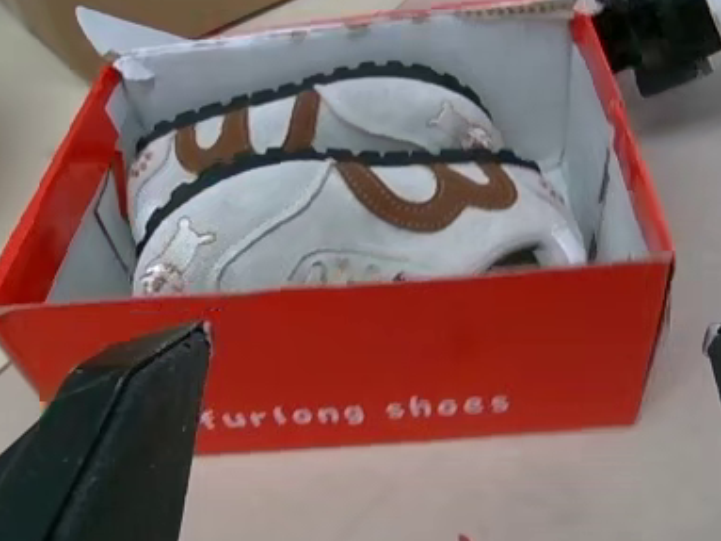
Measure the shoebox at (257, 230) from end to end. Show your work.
Real size ≈ 20.4 cm
Endpoints: (7, 241), (662, 214)
Apparent size = √((662 - 7)² + (241 - 214)²) = 656 px
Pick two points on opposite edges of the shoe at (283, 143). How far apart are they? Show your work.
Real size ≈ 14.7 cm
Endpoints: (126, 183), (475, 96)
Apparent size = √((475 - 126)² + (183 - 96)²) = 360 px
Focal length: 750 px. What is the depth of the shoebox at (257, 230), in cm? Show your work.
Distance from the camera = focal length · real size / apparent size = 750 · 20.4 / 656 = 23.3 cm
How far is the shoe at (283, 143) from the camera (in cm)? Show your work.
Distance from the camera = focal length · real size / apparent size = 750 · 14.7 / 360 = 30.6 cm
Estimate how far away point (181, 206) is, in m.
0.254
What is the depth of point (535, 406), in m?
0.248
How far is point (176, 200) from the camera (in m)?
0.258
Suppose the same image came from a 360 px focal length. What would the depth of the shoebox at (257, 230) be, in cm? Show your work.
Distance from the camera = focal length · real size / apparent size = 360 · 20.4 / 656 = 11.2 cm
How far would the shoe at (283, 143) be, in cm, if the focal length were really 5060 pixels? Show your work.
Distance from the camera = focal length · real size / apparent size = 5060 · 14.7 / 360 = 206.6 cm
